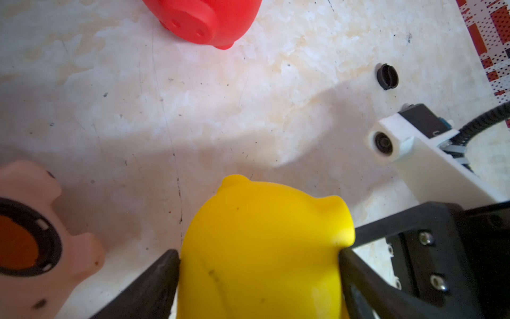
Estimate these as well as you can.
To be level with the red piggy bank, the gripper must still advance 9.0 centimeters.
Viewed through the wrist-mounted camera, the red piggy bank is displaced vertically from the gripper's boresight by 11.0 centimeters up.
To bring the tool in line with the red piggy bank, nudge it left.
